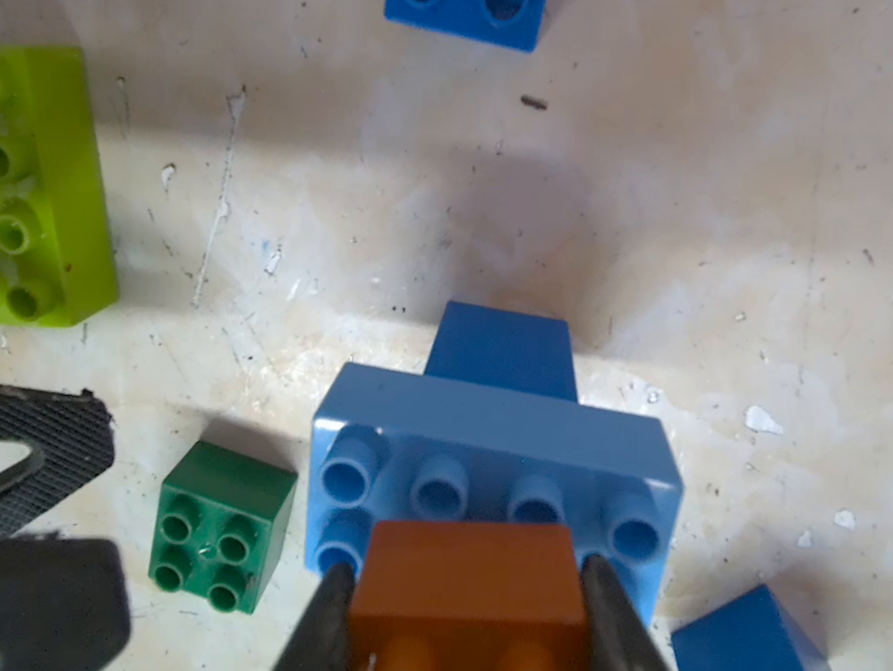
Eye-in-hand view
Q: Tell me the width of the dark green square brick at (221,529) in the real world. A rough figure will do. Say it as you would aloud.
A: three centimetres
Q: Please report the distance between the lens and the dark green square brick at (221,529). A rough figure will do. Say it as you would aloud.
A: sixteen centimetres
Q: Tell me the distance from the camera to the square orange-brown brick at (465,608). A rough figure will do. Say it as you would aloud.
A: eight centimetres
